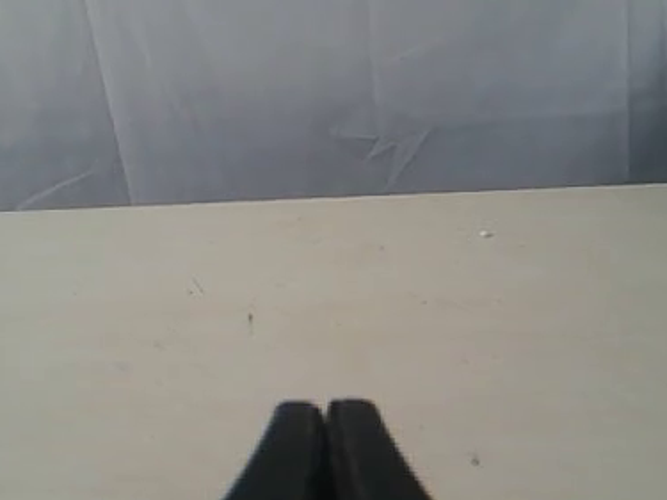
### Camera-to-spot at pixel (x=529, y=16) range? Roughly is fine.
It's about 30 inches away.

### How far is the spot at pixel (x=305, y=440) to the spot at pixel (x=121, y=169)? Roughly is fine.
Somewhere around 31 inches.

### what is distance between the spot at pixel (x=602, y=374) and the spot at pixel (x=265, y=61)
Roughly is fine.
Close to 18 inches.

### What distance is the spot at pixel (x=602, y=374) from the camera at? Roughly is fine.
19 inches.

### Depth-wise, which is further back, the spot at pixel (x=121, y=169) or the spot at pixel (x=305, y=440)?
The spot at pixel (x=121, y=169) is the farther one.

### Next, the distance between the spot at pixel (x=529, y=16) and the spot at pixel (x=57, y=130). Roughly is fine.
Close to 18 inches.

### Estimate how far from the lens the spot at pixel (x=395, y=38) is. Roughly is fine.
31 inches from the camera.

### Give me the range from the camera to the spot at pixel (x=265, y=61). Roughly is fine.
Approximately 31 inches.

